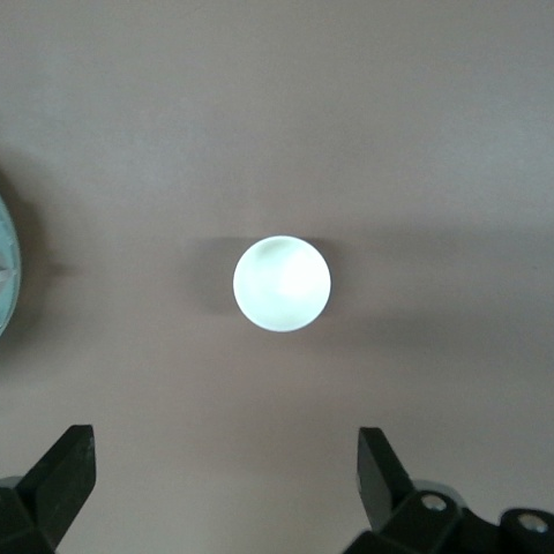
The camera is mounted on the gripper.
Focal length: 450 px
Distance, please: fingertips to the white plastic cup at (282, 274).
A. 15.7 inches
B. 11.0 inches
B
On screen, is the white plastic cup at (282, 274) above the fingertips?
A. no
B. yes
B
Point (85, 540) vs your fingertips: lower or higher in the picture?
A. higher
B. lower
B
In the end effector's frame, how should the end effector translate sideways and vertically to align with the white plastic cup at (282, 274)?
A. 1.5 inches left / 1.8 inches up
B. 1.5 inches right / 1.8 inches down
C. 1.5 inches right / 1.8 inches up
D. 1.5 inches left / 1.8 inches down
C
